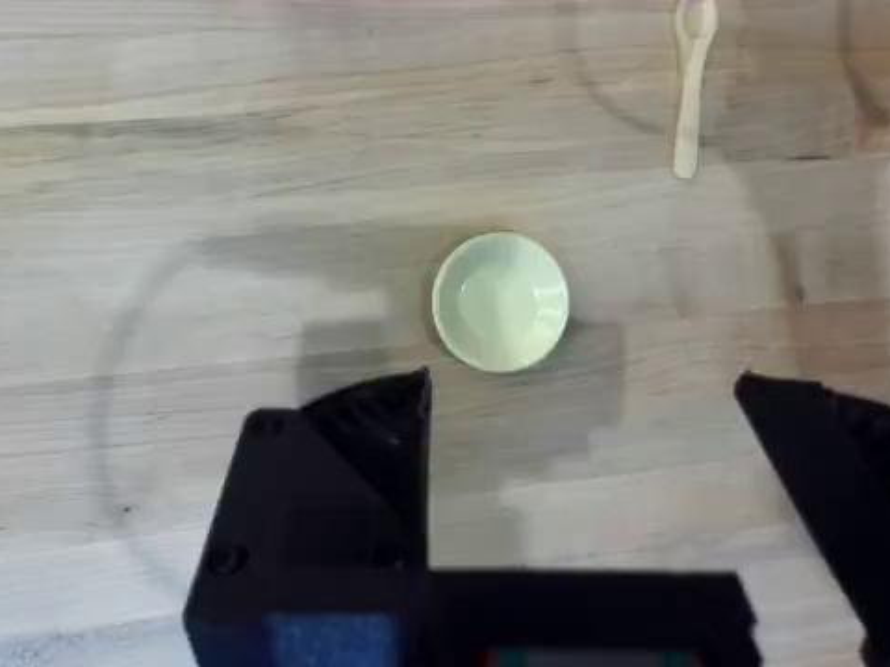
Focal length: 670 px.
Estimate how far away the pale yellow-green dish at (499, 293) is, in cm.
38.6
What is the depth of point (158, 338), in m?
0.375
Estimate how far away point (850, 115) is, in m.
0.420
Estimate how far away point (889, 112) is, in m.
0.423
